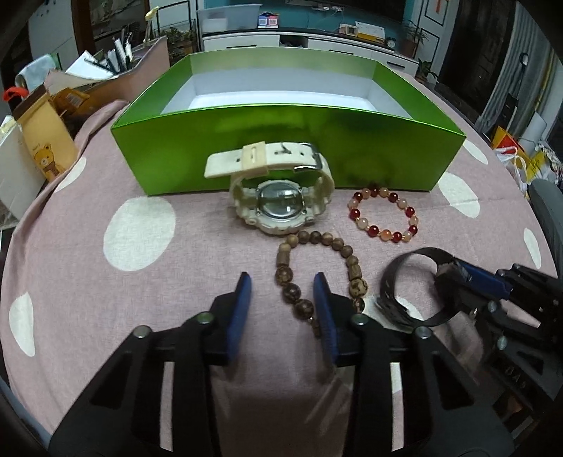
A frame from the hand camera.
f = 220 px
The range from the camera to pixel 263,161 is 10.8 centimeters.
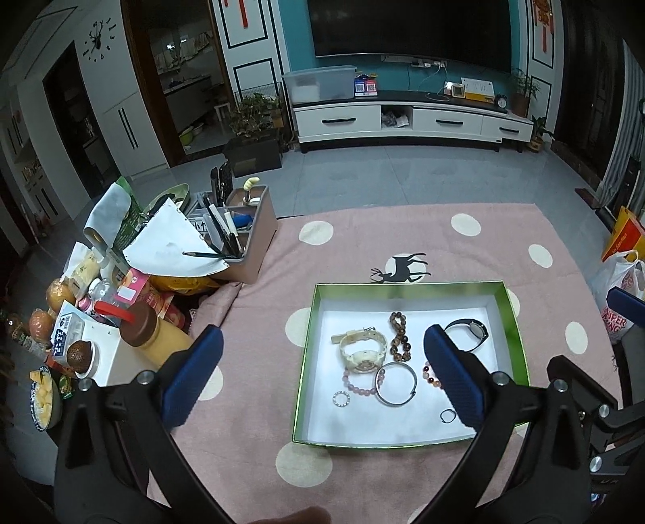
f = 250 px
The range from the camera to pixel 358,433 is 24.9 centimeters.
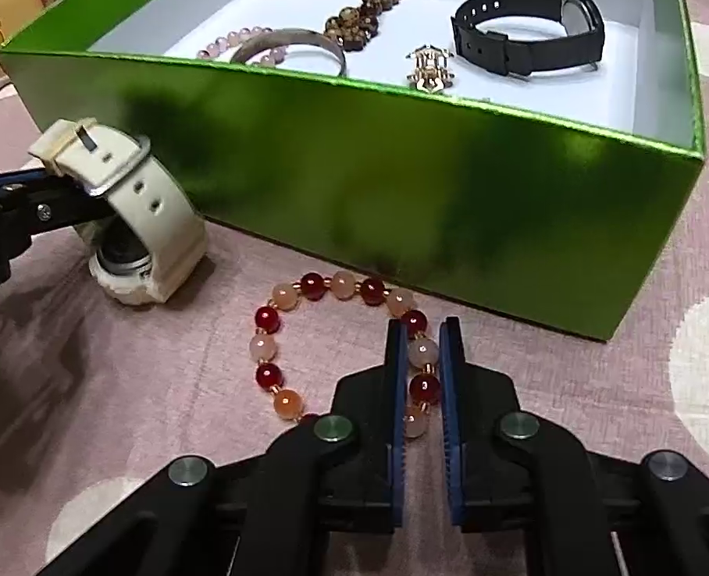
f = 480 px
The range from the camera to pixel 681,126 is 7.8 centimeters.
